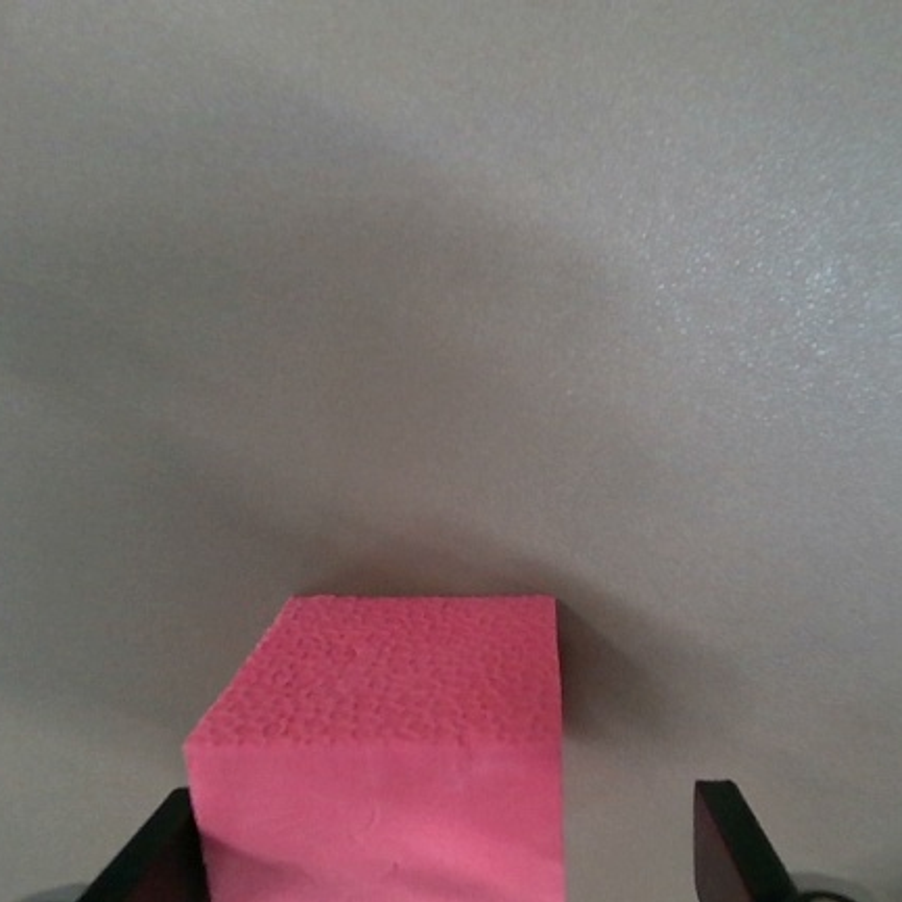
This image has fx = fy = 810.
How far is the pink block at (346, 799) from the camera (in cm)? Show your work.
Real size ~ 5.8 cm
Opposite edges: (193, 799), (560, 799)
Apparent size = 560 - 193 = 367 px
Distance = focal length * real size / apparent size = 810 * 5.8 / 367 = 12.8 cm
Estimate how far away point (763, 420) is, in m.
0.167
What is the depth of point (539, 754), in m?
0.123
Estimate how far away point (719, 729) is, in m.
0.187
